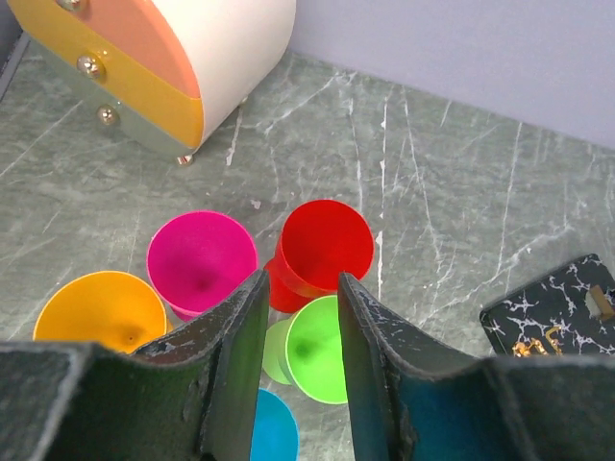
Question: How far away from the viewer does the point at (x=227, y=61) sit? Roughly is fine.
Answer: 33 centimetres

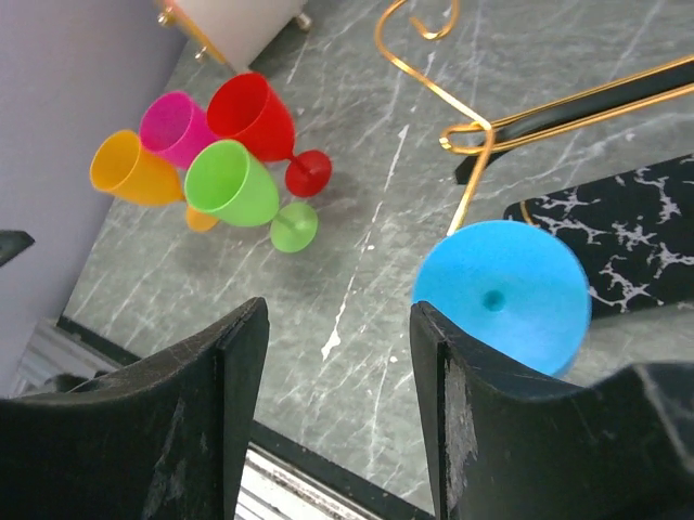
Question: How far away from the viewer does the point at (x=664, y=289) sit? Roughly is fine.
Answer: 40 centimetres

